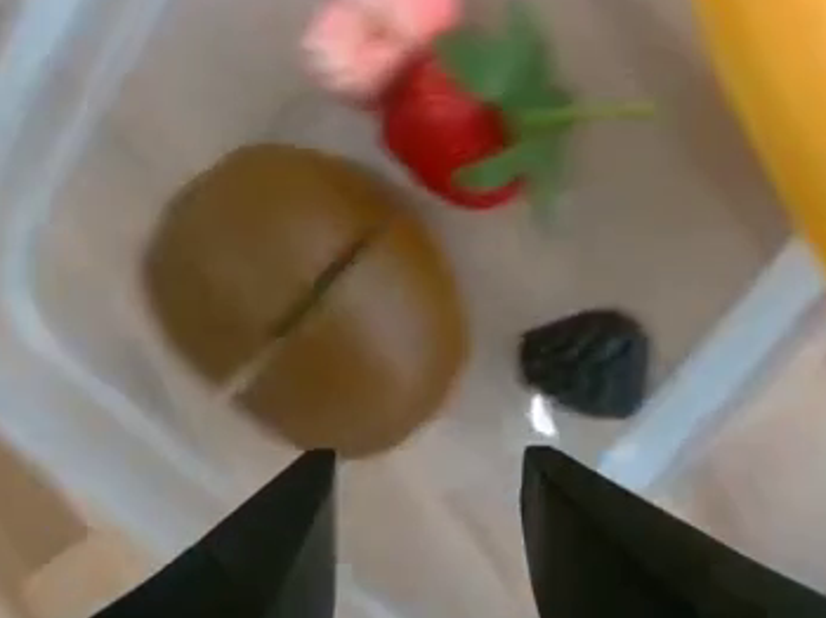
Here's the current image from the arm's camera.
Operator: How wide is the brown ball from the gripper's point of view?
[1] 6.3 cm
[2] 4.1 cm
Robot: 1
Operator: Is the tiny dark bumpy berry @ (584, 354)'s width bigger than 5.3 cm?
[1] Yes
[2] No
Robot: 2
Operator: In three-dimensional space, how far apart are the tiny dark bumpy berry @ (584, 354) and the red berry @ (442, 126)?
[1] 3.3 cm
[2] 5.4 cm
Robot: 2
